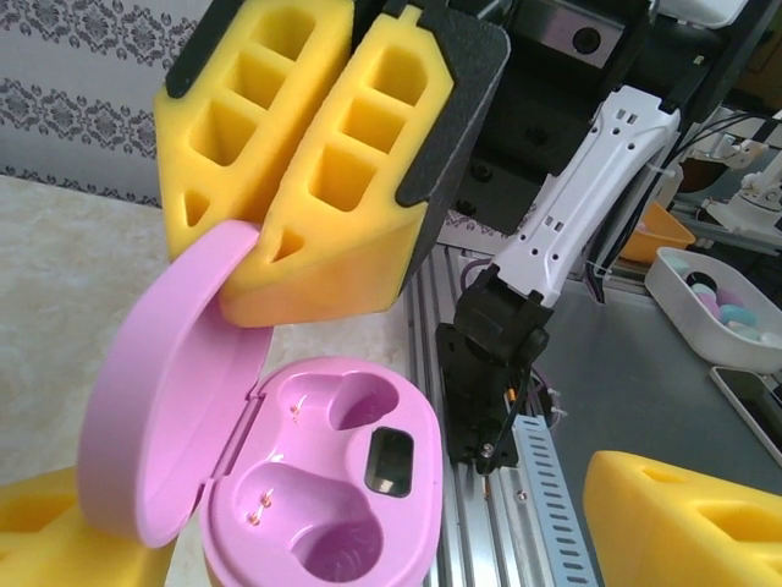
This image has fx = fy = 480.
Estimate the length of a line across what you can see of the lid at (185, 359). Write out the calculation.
Actual span ≈ 4.9 cm
Endpoints: (104, 530), (249, 225)
Span in pixels = √((249 - 104)² + (530 - 225)²) = 338 px
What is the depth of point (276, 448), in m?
0.087
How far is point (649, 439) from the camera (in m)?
0.549
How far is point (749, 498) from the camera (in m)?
0.069
